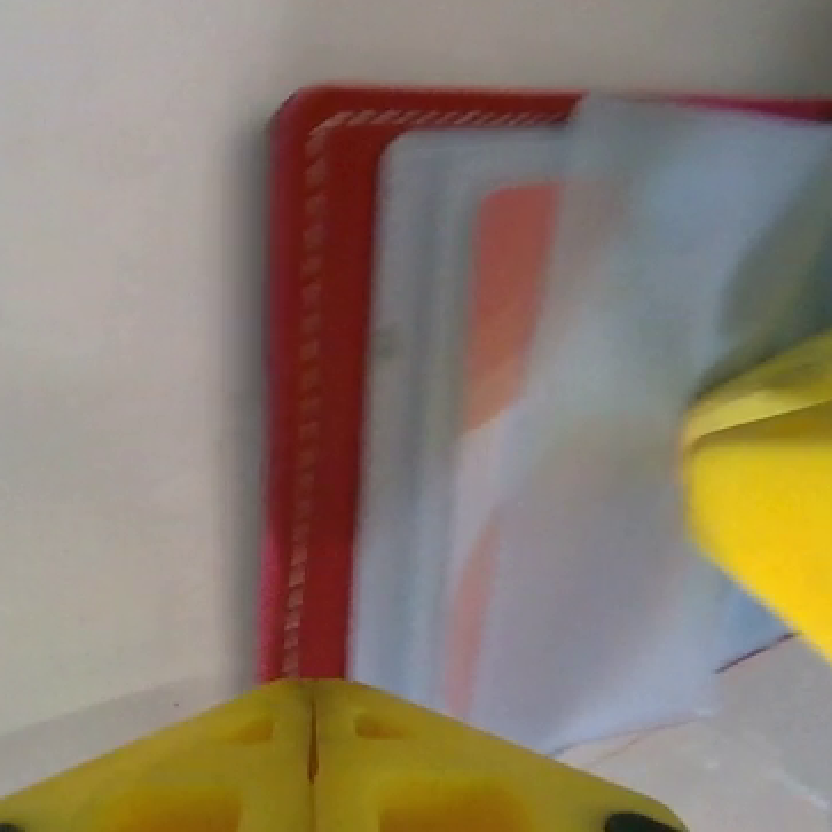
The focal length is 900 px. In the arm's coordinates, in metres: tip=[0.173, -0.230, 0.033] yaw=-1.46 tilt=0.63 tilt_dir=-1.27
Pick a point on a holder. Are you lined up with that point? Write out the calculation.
Holder: pixel (310, 367)
Going straight down, the gripper lands at: (233, 650)
Offset right in the image ~ 0.010 m
Offset up in the image ~ 0.034 m
Image right, in the arm's axes = (cos(yaw), sin(yaw)) = (cos(-1.46), sin(-1.46)) = (0.111, -0.994)
Image up, in the arm's axes = (-sin(yaw), cos(yaw)) = (0.994, 0.111)
Move = offset right * image right + offset up * image up = 0.010 * (0.111, -0.994) + 0.034 * (0.994, 0.111) = (0.035, -0.006) m
Target = tip + move = (0.173, -0.230) + (0.035, -0.006) = (0.208, -0.236) m
Distance to move = sqrt(0.035**2 + (-0.006)**2) = 0.036 m
Lined up (within 0.02 m)? 0.036 >= 0.02, so no
